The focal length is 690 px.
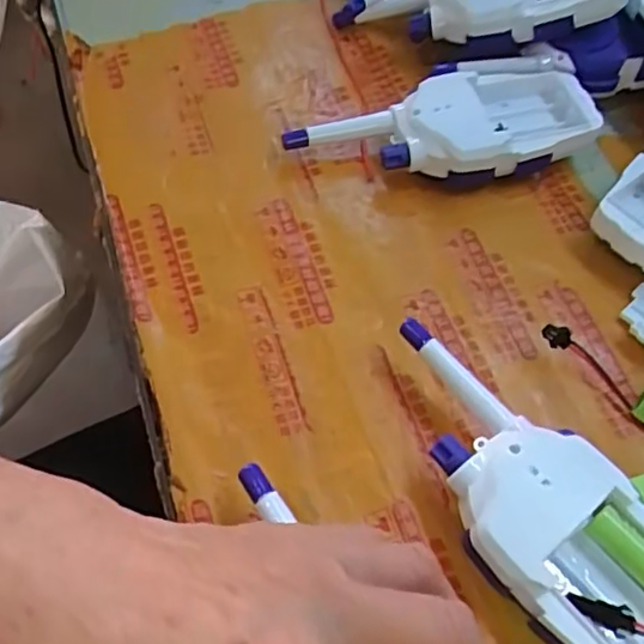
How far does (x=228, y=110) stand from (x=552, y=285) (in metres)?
0.210

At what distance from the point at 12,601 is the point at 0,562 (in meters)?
0.012

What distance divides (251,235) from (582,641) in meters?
0.233

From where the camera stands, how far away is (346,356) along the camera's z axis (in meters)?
0.323

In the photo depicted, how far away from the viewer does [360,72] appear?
0.435 meters

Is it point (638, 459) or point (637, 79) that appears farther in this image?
point (637, 79)

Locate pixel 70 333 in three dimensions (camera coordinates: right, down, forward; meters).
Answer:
(-0.173, 0.008, 0.471)

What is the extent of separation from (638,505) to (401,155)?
8.00 inches

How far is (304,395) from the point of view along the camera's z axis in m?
0.311

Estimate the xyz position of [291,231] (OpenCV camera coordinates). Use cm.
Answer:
(-1.6, -4.7, 35.9)

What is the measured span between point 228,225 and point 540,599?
0.227m

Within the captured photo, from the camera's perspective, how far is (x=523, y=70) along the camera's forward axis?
39.8 centimetres

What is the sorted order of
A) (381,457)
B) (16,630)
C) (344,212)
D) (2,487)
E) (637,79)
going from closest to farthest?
(16,630) → (2,487) → (381,457) → (344,212) → (637,79)

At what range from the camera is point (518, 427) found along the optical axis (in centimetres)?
27.6

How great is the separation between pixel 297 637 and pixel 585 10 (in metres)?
0.360

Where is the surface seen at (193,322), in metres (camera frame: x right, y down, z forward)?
(-0.061, 0.000, 0.328)

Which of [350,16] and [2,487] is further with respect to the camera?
[350,16]

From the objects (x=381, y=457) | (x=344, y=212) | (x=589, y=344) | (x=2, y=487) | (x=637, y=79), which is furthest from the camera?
(x=637, y=79)

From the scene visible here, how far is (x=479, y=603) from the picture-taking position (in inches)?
10.48

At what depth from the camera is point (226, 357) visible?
0.320 metres

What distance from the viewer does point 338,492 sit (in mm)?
290

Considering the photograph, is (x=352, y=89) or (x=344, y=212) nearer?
(x=344, y=212)

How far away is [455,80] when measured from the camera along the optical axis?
1.257 ft
